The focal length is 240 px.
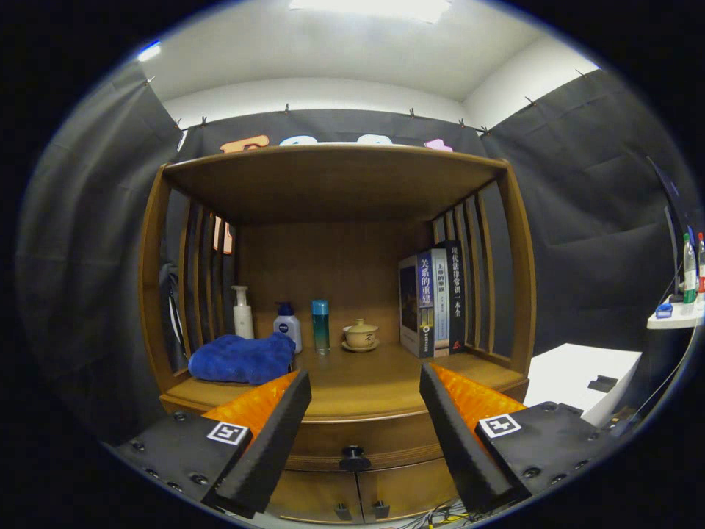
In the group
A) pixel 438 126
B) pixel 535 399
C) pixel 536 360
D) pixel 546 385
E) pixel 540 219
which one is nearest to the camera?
pixel 535 399

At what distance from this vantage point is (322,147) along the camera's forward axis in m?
0.290

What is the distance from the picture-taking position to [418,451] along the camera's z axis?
234mm

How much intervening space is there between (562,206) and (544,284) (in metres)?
0.489

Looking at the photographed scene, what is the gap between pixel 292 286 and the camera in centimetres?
61.5

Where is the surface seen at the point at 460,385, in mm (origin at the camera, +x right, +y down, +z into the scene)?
(59, 75, 106)

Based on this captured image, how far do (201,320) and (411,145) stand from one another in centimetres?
128.7

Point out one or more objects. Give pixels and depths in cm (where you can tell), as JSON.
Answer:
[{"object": "drawer", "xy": [392, 433], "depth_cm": 23.0}, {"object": "lidded teacup", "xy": [361, 335], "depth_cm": 52.2}, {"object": "white-and-blue bottle", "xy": [287, 325], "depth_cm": 52.7}, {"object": "white table", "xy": [579, 378]}, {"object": "blue towel", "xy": [243, 359], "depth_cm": 32.4}, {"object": "white pump bottle", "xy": [243, 311], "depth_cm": 51.9}]

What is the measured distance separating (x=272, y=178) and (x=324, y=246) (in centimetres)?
30.0

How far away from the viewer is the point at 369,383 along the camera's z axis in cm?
34.8

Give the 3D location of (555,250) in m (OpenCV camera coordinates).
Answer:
(1.019, -0.099, 0.891)

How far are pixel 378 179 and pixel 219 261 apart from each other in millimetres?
400

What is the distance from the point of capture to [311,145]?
0.946 feet

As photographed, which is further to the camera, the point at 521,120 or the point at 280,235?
the point at 521,120

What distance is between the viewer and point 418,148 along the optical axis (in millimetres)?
298

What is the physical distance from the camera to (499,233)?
3.555ft

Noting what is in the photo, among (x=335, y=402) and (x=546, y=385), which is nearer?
(x=335, y=402)

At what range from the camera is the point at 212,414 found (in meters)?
0.074
